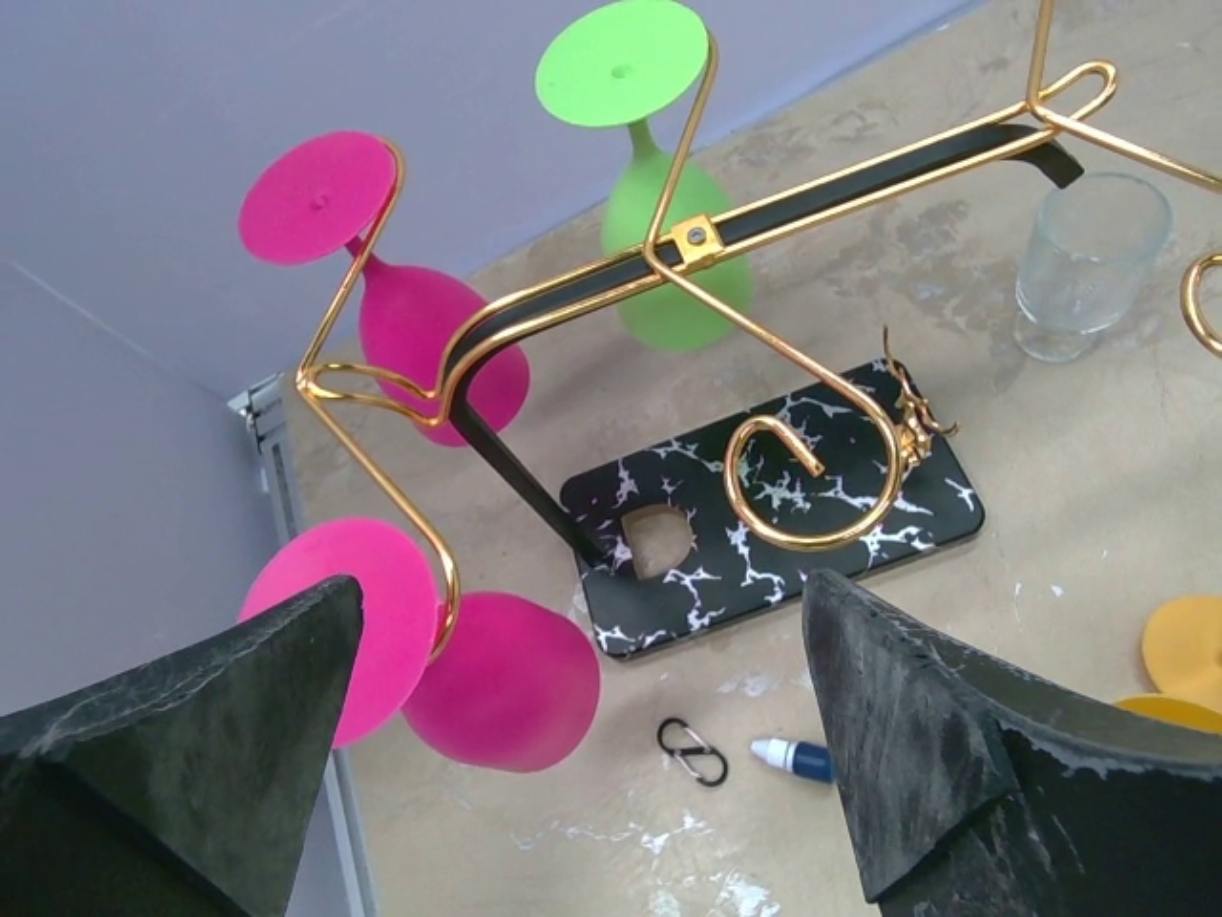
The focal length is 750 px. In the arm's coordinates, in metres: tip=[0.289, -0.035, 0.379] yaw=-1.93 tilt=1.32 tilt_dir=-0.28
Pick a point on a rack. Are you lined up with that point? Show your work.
Rack: pixel (699, 239)
Going straight down, the gripper lands at: (767, 766)
Gap right in the picture ≈ 0.020 m, ignoring height (the point only appears left of the landing spot because of the viewpoint)
Gap up in the picture ≈ 0.155 m
Picture right, in the arm's axes = (cos(yaw), sin(yaw)) = (cos(-1.93), sin(-1.93)) = (-0.352, -0.936)
Picture up, in the arm's axes = (-sin(yaw), cos(yaw)) = (0.936, -0.352)
Move = gap right · picture right + gap up · picture up = 0.020 · (-0.352, -0.936) + 0.155 · (0.936, -0.352) = (0.138, -0.073) m
Goal = tip + move = (0.289, -0.035) + (0.138, -0.073) = (0.427, -0.108) m
Length of the move = √(0.138² + (-0.073)²) = 0.156 m
Lined up (within 0.02 m)? 0.156 ≥ 0.02, so no
